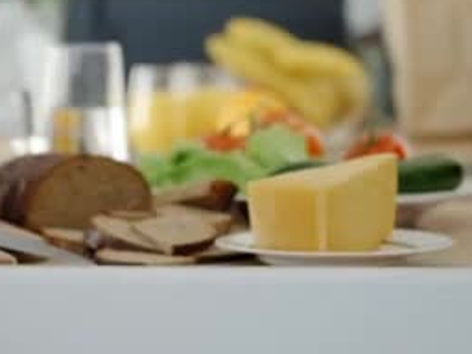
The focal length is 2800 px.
Input: Checking: how far is the loaf of bread located at (63, 190) from my camera right now?
A) 2.45m
B) 16.42m
C) 4.62m
D) 8.71m
Output: A
Input: Checking: how far is the white plate located at (380, 255) from my camera right now?
A) 2.18m
B) 1.02m
Output: A
Input: Checking: how far is the brown paper bag located at (454, 24) from my camera right now?
A) 2.32m
B) 3.74m
Output: B
Input: Checking: how far is the surface at (410, 17) from my camera right now?
A) 3.76m
B) 8.06m
C) 1.75m
Output: A
Input: Checking: how far is the surface at (65, 74) from my camera right now?
A) 1.48m
B) 2.80m
Output: B
Input: Checking: how far is the surface at (126, 19) from my camera right now?
A) 4.25m
B) 2.92m
Output: A
Input: Check whether the distance from the camera to the surface at (441, 41) is below 6m.
A) Yes
B) No
Output: A
